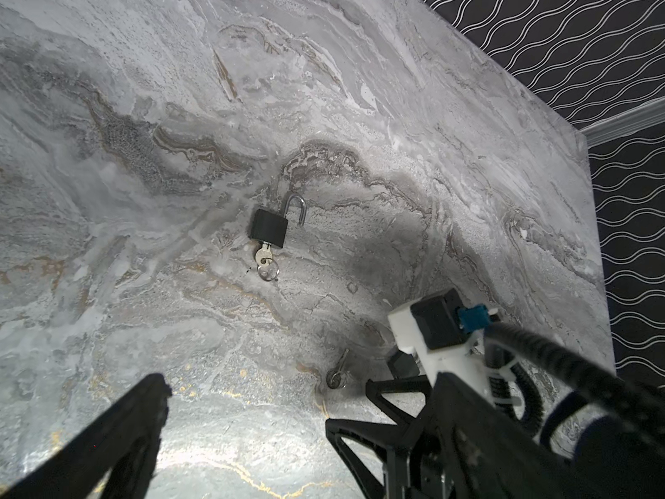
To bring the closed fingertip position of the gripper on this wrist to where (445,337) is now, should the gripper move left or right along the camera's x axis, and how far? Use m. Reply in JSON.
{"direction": "right", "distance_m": 0.082}

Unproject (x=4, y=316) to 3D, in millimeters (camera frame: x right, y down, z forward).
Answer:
(-214, 42, 161)

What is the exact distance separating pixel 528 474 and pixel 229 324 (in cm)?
21.7

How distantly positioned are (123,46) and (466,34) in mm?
598

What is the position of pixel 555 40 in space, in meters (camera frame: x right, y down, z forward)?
(0.421, -0.372, 0.560)

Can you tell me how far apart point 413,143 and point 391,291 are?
19.7cm

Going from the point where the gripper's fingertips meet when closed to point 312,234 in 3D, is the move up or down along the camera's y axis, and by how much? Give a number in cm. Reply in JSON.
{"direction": "up", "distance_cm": 6.2}

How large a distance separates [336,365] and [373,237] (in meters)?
0.139

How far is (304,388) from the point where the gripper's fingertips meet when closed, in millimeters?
190

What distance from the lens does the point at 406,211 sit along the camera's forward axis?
374 mm

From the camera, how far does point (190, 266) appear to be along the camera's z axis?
0.225m

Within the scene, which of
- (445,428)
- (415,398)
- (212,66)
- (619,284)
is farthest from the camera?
(619,284)

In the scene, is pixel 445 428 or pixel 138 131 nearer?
pixel 445 428

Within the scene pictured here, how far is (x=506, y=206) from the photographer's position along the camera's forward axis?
1.643 ft

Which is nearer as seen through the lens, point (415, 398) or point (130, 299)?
point (130, 299)

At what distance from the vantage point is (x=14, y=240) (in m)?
0.167

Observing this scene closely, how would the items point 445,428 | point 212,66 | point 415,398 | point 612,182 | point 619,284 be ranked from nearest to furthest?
point 445,428 < point 212,66 < point 415,398 < point 619,284 < point 612,182

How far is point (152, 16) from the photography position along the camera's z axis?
0.229 m

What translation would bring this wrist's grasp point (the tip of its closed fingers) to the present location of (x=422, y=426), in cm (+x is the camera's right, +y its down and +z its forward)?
(7.0, 6.5, 10.6)

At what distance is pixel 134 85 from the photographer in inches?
8.49

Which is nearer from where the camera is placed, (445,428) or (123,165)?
(445,428)

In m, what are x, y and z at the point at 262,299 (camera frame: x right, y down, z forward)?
(-0.067, 0.042, 0.257)

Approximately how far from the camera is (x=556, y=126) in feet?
2.174

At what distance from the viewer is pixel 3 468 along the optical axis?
157 mm

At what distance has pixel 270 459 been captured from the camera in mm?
245

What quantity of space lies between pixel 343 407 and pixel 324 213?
0.185 metres

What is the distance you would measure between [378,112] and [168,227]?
28.9 cm
